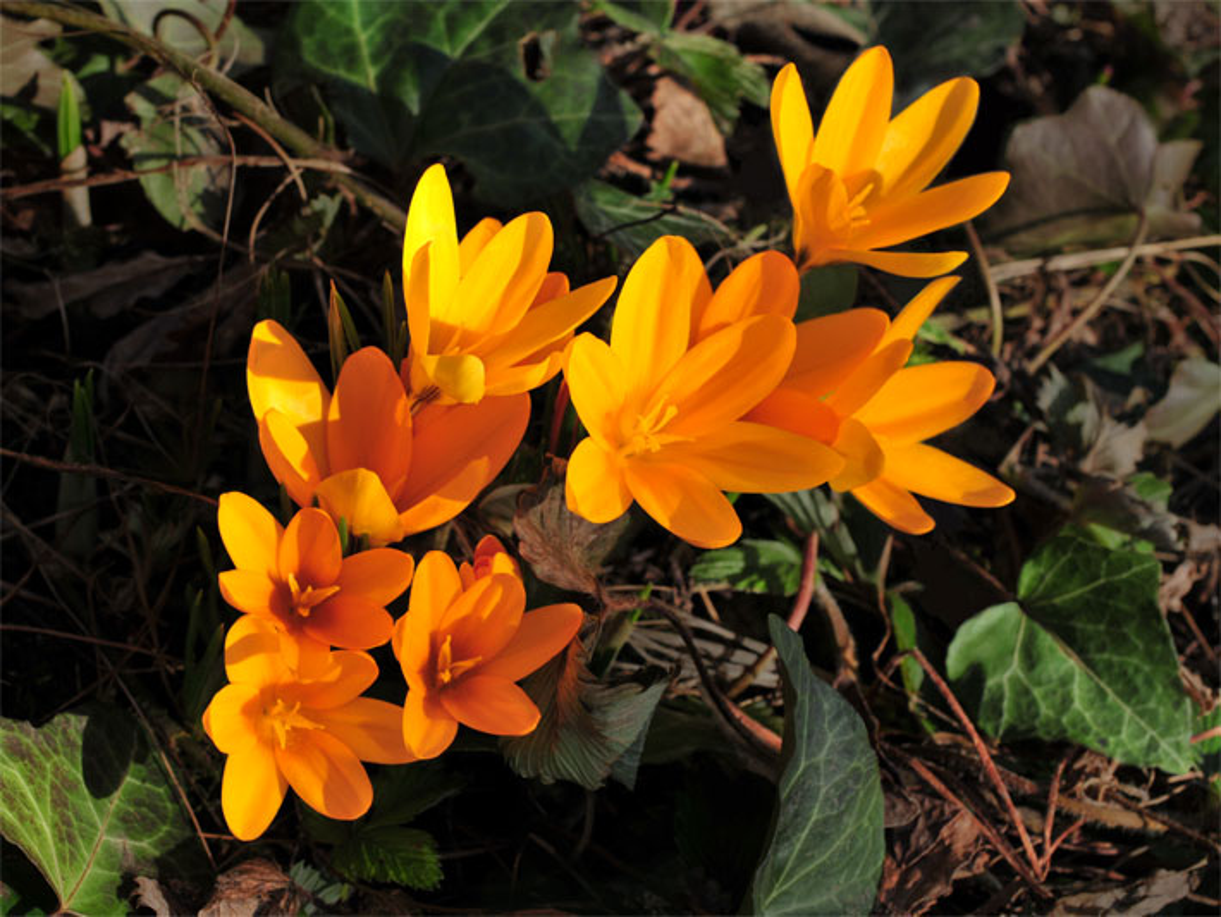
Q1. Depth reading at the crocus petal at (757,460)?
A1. 11.5 in.

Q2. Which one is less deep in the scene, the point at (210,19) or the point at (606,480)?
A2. The point at (606,480).

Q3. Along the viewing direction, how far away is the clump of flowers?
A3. 11.9 in.

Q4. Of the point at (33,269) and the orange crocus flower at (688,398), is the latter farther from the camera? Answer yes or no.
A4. No.

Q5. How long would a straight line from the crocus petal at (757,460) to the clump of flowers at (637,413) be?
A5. 1.0 in.

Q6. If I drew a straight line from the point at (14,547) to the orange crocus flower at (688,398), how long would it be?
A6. 6.6 in.

